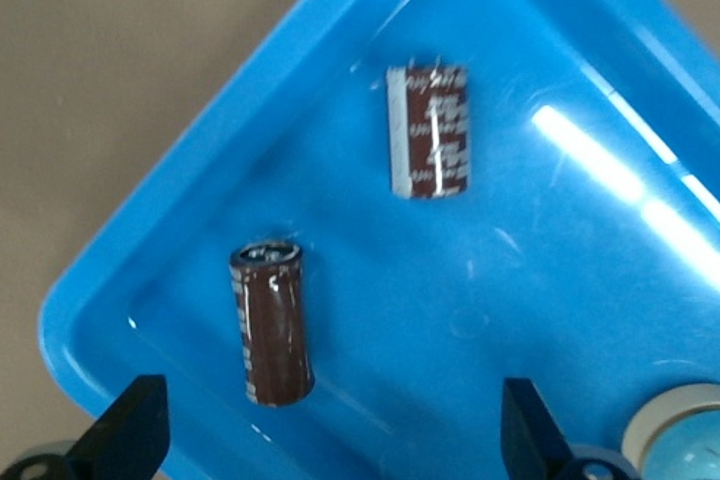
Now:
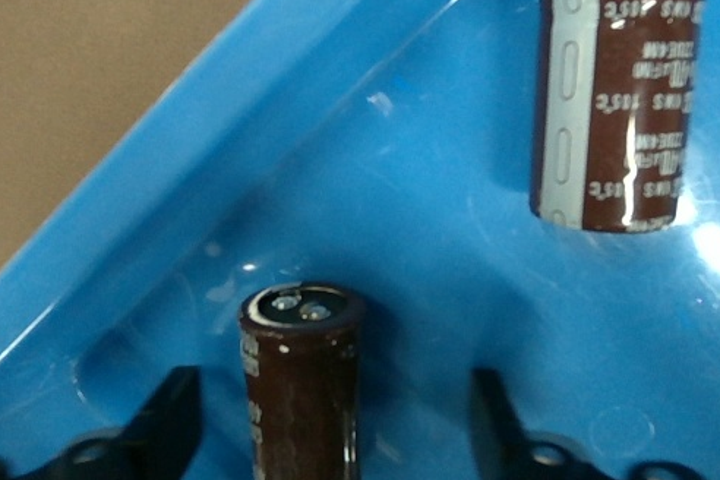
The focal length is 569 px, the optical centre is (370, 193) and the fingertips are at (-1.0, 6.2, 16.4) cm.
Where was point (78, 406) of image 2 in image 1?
[131, 331]
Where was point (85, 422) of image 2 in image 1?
[137, 341]
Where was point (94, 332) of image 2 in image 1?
[140, 283]
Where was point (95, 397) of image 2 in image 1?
[142, 323]
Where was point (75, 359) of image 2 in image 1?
[127, 302]
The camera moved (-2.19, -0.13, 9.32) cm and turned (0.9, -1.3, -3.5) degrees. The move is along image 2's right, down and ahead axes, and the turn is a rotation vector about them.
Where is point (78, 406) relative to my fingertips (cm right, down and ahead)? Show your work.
Match in image 1: (131, 331)
Lens distortion: small
Without the rotation = (131, 331) rotated by (-0.9, 1.3, 3.5) degrees = (137, 325)
Disparity in y = 325 − 406 = -81 px
Pixels from centre = 325 − 193 = 132 px
Depth = (focal length × move down − pixels from centre × move ahead) ÷ disparity = (569 × (-0.13) − 132 × 9.32) ÷ (-81) = (-73.97 − 1230.24) ÷ (-81) = -1304.21 ÷ (-81) = 16.1 cm
Right of the camera = (x − centre x) × depth ÷ focal length = (78 − 370) × 16.1 ÷ 569 = -8.3 cm
Down from the camera = (y − centre y) × depth ÷ focal length = (406 − 193) × 16.1 ÷ 569 = 6.0 cm
Offset = (right, down, depth) − fingertips = (-8.3, 6.0, 16.1) − (-1.0, 6.2, 16.4) = (-7.3, -0.2, -0.3) cm
Between the fingers? no
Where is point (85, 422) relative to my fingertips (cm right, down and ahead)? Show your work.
Match in image 1: (137, 341)
Lens distortion: small
Without the rotation = (137, 341) rotated by (-0.9, 1.3, 3.5) degrees = (142, 335)
Disparity in y = 335 − 422 = -87 px
Pixels from centre = 335 − 193 = 142 px
Depth = (focal length × move down − pixels from centre × move ahead) ÷ disparity = (569 × (-0.13) − 142 × 9.32) ÷ (-87) = (-73.97 − 1323.44) ÷ (-87) = -1397.41 ÷ (-87) = 16.1 cm
Right of the camera = (x − centre x) × depth ÷ focal length = (85 − 370) × 16.1 ÷ 569 = -8.1 cm
Down from the camera = (y − centre y) × depth ÷ focal length = (422 − 193) × 16.1 ÷ 569 = 6.5 cm
Offset = (right, down, depth) − fingertips = (-8.1, 6.5, 16.1) − (-1.0, 6.2, 16.4) = (-7.1, 0.3, -0.3) cm
Between the fingers? no
